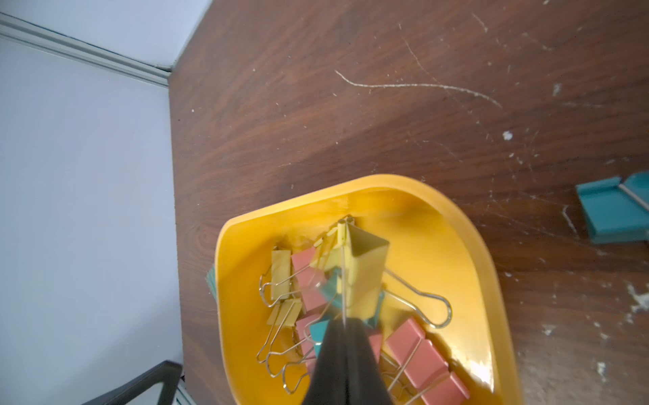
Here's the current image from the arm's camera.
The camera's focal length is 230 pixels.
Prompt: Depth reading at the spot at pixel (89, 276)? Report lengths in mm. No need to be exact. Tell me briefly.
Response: Around 475mm.

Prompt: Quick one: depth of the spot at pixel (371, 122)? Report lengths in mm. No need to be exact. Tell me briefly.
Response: Close to 191mm.

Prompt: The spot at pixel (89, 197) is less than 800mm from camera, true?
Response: Yes.

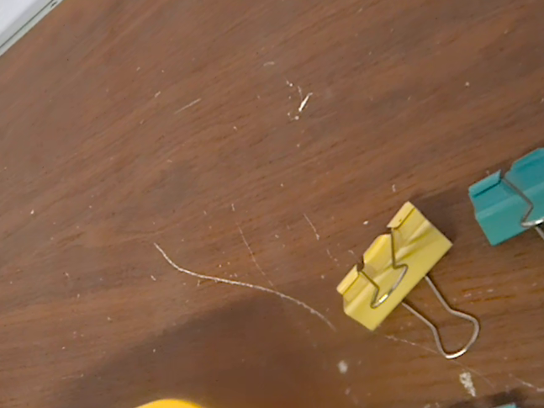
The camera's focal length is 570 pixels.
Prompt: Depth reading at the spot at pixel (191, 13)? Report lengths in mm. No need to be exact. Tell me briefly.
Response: Around 392mm.

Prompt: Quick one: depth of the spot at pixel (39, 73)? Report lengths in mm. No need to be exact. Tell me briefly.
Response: Close to 492mm.

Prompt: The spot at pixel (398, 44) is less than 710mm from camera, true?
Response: Yes.

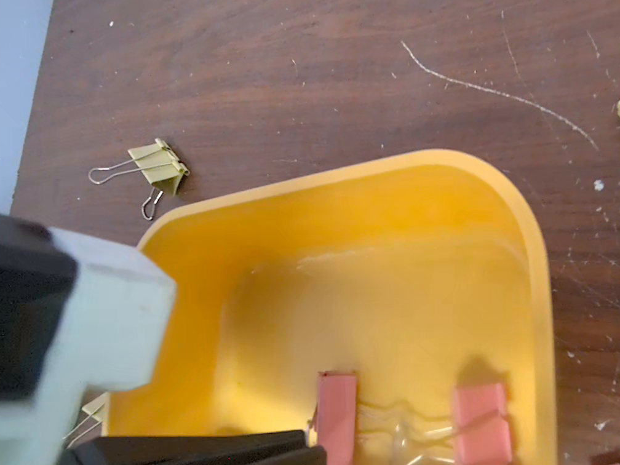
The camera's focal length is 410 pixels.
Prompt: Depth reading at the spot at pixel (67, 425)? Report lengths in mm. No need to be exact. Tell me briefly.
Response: Around 109mm.

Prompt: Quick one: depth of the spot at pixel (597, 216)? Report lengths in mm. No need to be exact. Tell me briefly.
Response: Close to 168mm.

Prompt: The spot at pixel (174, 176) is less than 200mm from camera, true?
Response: No.

